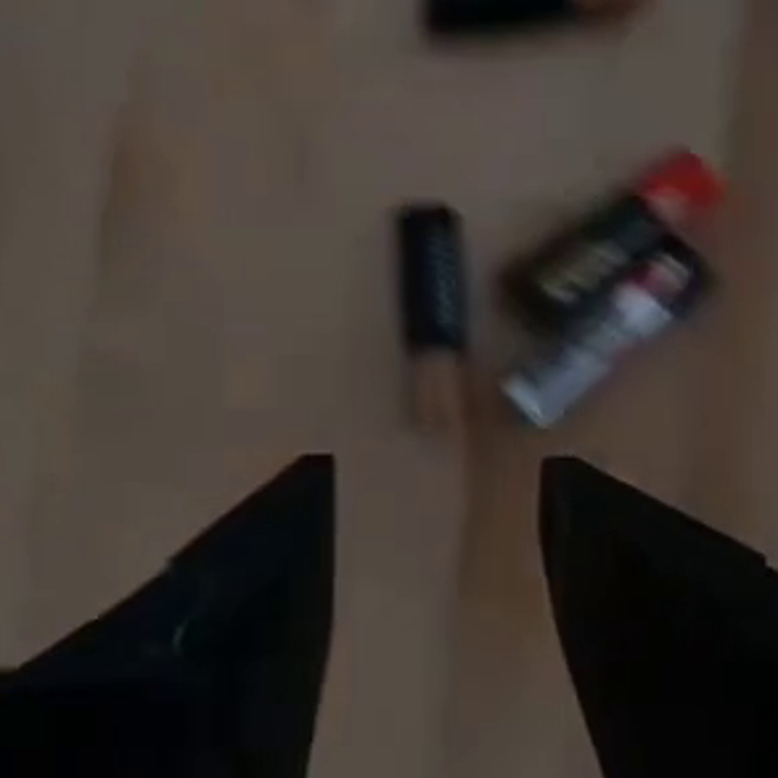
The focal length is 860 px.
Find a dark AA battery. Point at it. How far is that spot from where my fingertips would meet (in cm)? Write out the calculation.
Where the fingertips would meet: pixel (442, 484), depth: about 10.9 cm
Dark AA battery: pixel (559, 281), depth: about 17.9 cm
Ahead = object depth - fingertip depth = 17.9 - 10.9 = 7.0 cm
Right of the fingertips: about 3.1 cm
Down from the fingertips: about -3.0 cm
Straight-line distance = sqrt(ahead^2 + right^2 + down^2) = sqrt(7.0^2 + 3.1^2 + (-3.0)^2) = 8.2 cm
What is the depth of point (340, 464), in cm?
18.8
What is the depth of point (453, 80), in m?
0.19
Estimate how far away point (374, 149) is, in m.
0.19
